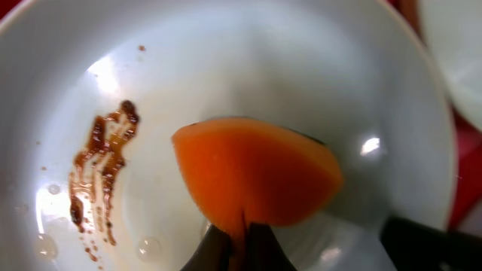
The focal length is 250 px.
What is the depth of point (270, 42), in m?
0.095
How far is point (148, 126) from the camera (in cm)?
9.6
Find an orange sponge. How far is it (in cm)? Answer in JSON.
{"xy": [261, 174], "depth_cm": 9.2}
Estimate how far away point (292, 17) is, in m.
0.093
